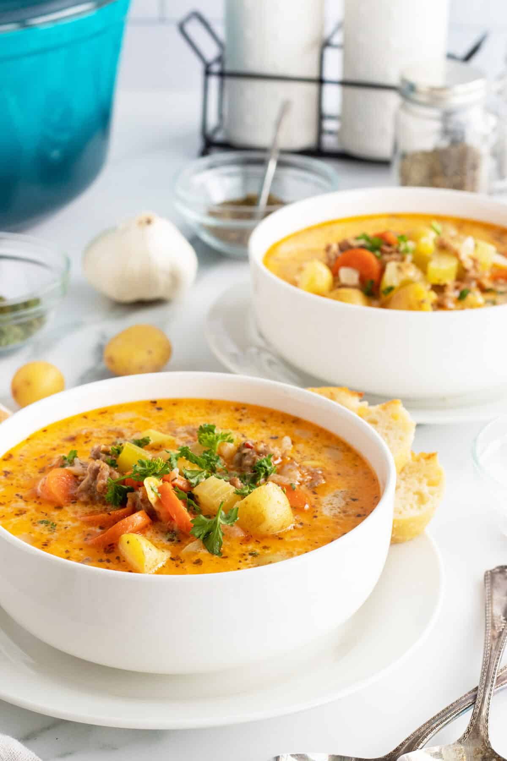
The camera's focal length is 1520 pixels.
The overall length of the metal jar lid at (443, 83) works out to 4.9 cm.
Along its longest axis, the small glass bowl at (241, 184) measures 9.4 cm.
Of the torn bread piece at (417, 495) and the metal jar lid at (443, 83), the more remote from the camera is the metal jar lid.
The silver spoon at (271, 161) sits 89.0 cm from the camera.
